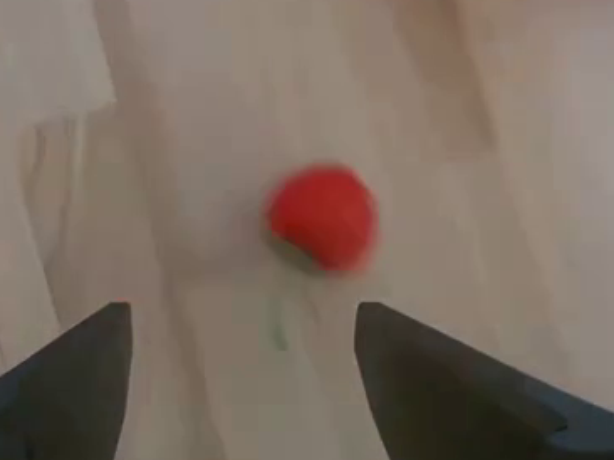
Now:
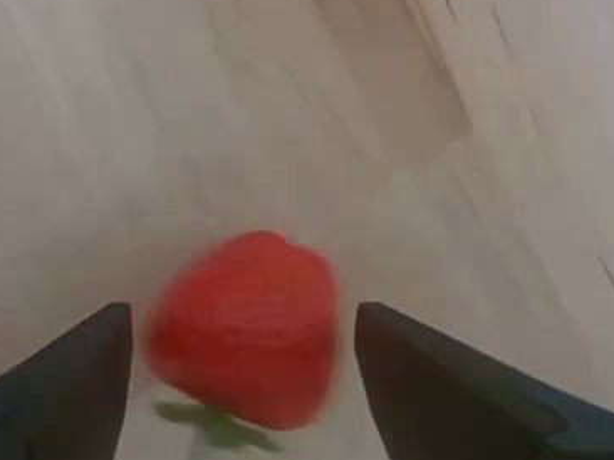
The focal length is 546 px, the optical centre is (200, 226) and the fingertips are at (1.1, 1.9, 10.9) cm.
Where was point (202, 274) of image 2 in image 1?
[306, 183]
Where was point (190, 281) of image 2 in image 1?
[299, 184]
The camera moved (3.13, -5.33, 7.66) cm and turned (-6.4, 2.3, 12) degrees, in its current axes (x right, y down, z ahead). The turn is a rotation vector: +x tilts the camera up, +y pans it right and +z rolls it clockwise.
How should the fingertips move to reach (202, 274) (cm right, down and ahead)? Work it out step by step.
Match in image 1: (306, 183)
Lens distortion: small
Corrected for the turn = (306, 183) rotated by (6.4, -2.3, -12) degrees = (267, 103)
Disparity in y = 103 − 274 = -171 px
Pixels from centre = 103 − 226 = -123 px
Depth = (focal length × move down − pixels from centre × move ahead) ÷ disparity = (546 × (-5.33) − (-123) × 7.66) ÷ (-171) = (-2910.18 − (-942.18)) ÷ (-171) = -1968 ÷ (-171) = 11.5 cm
Right of the camera = (x − centre x) × depth ÷ focal length = (202 − 200) × 11.5 ÷ 546 = 0.0 cm
Down from the camera = (y − centre y) × depth ÷ focal length = (274 − 226) × 11.5 ÷ 546 = 1.0 cm
Offset = (right, down, depth) − fingertips = (0.0, 1.0, 11.5) − (1.1, 1.9, 10.9) = (-1.1, -0.9, 0.6) cm
Between the fingers? maybe
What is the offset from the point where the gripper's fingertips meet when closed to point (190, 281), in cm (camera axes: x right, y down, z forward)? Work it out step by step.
Match in image 1: (299, 184)
Lens distortion: small
Corrected for the turn = (299, 184) rotated by (6.4, -2.3, -12) degrees = (261, 105)
Disparity in y = 105 − 281 = -176 px
Pixels from centre = 105 − 226 = -121 px
Depth = (focal length × move down − pixels from centre × move ahead) ÷ disparity = (546 × (-5.33) − (-121) × 7.66) ÷ (-176) = (-2910.18 − (-926.86)) ÷ (-176) = -1983.32 ÷ (-176) = 11.3 cm
Right of the camera = (x − centre x) × depth ÷ focal length = (190 − 200) × 11.3 ÷ 546 = -0.2 cm
Down from the camera = (y − centre y) × depth ÷ focal length = (281 − 226) × 11.3 ÷ 546 = 1.1 cm
Offset = (right, down, depth) − fingertips = (-0.2, 1.1, 11.3) − (1.1, 1.9, 10.9) = (-1.3, -0.8, 0.4) cm
Between the fingers? maybe
